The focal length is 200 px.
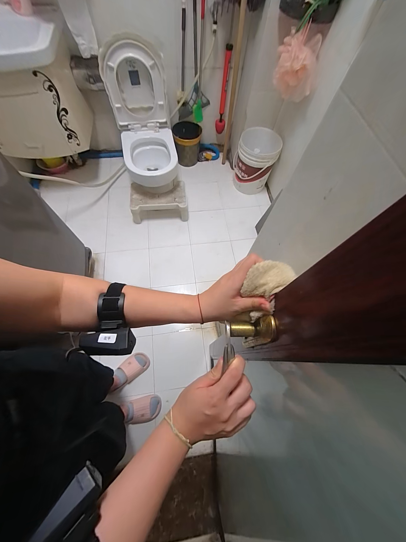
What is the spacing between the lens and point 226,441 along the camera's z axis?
3.503 ft

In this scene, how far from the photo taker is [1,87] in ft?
3.428

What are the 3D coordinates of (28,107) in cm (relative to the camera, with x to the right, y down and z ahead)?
(-96.1, -89.9, 112.1)

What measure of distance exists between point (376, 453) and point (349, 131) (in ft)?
5.161

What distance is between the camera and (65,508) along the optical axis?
0.201 m

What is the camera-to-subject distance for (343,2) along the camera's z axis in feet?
3.218

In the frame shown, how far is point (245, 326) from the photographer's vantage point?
0.304 m

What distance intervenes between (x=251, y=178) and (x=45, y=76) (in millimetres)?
1333

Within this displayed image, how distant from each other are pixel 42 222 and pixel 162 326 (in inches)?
34.47

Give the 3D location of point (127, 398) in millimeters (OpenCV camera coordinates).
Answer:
(-412, 700, 1113)

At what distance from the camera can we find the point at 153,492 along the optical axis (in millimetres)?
238

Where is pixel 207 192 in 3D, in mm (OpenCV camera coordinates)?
(38, -696, 1801)

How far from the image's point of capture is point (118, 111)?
1308mm

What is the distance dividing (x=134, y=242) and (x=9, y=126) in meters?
0.942

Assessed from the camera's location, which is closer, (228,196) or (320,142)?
(320,142)

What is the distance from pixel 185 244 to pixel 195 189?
22.75 inches

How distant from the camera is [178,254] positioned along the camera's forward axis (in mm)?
1554

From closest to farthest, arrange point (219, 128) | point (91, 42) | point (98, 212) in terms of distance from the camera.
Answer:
point (91, 42)
point (98, 212)
point (219, 128)

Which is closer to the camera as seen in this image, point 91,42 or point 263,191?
point 91,42

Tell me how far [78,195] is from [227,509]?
2.289 meters

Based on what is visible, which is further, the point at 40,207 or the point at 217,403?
the point at 40,207

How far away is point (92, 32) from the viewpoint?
1.031m

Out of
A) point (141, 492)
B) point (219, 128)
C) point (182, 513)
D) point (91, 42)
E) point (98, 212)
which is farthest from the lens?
point (219, 128)
